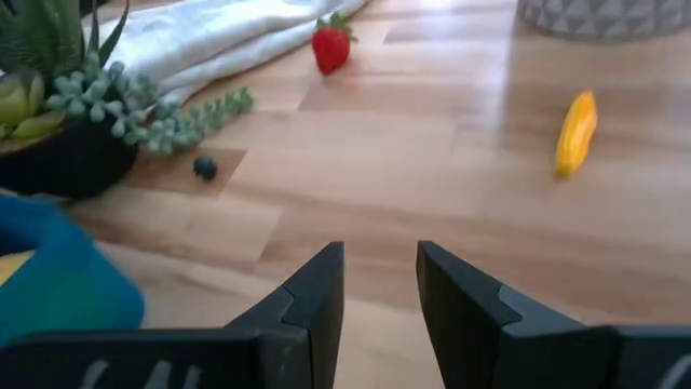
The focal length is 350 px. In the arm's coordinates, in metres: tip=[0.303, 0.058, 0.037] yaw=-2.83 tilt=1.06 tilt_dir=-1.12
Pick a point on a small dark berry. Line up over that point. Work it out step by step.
Small dark berry: at (204, 166)
Going straight down, the gripper lands at: (406, 317)
Error right in the image ~ -0.123 m
Error up in the image ~ 0.106 m
Image right, in the arm's axes = (cos(yaw), sin(yaw)) = (cos(-2.83), sin(-2.83)) = (-0.952, -0.307)
Image up, in the arm's axes = (-sin(yaw), cos(yaw)) = (0.307, -0.952)
Move = error right * image right + error up * image up = -0.123 * (-0.952, -0.307) + 0.106 * (0.307, -0.952) = (0.150, -0.063) m
New position = tip + move = (0.303, 0.058) + (0.150, -0.063) = (0.453, -0.005) m
Length of the move = sqrt(0.150**2 + (-0.063)**2) = 0.163 m
Lined up before moving (within 0.02 m)? 0.163 >= 0.02, so no
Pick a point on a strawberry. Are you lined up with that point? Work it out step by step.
Strawberry: at (332, 48)
Going straight down, the gripper lands at: (406, 317)
Error right in the image ~ -0.039 m
Error up in the image ~ 0.212 m
Image right, in the arm's axes = (cos(yaw), sin(yaw)) = (cos(-2.83), sin(-2.83)) = (-0.952, -0.307)
Image up, in the arm's axes = (-sin(yaw), cos(yaw)) = (0.307, -0.952)
Move = error right * image right + error up * image up = -0.039 * (-0.952, -0.307) + 0.212 * (0.307, -0.952) = (0.102, -0.190) m
New position = tip + move = (0.303, 0.058) + (0.102, -0.190) = (0.405, -0.132) m
Length of the move = sqrt(0.102**2 + (-0.190)**2) = 0.216 m
Lined up (within 0.02 m)? 0.216 >= 0.02, so no
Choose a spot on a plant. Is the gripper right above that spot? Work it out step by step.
Plant: at (64, 120)
Going straight down, the gripper lands at: (406, 317)
Error right in the image ~ -0.188 m
Error up in the image ~ 0.110 m
Image right, in the arm's axes = (cos(yaw), sin(yaw)) = (cos(-2.83), sin(-2.83)) = (-0.952, -0.307)
Image up, in the arm's axes = (-sin(yaw), cos(yaw)) = (0.307, -0.952)
Move = error right * image right + error up * image up = -0.188 * (-0.952, -0.307) + 0.110 * (0.307, -0.952) = (0.213, -0.047) m
New position = tip + move = (0.303, 0.058) + (0.213, -0.047) = (0.516, 0.011) m
Length of the move = sqrt(0.213**2 + (-0.047)**2) = 0.218 m
Lined up (within 0.02 m)? 0.218 >= 0.02, so no
